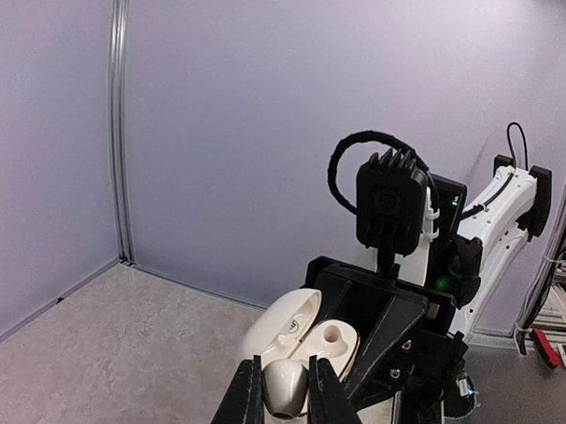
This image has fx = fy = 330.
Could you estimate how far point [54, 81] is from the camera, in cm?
About 53.3cm from the camera.

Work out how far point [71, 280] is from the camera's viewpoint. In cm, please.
Roughly 67.7cm from the viewpoint.

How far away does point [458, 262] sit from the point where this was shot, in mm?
Estimated at 266mm.

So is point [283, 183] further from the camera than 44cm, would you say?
Yes

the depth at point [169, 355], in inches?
20.7in from the camera.

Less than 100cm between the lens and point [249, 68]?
Yes

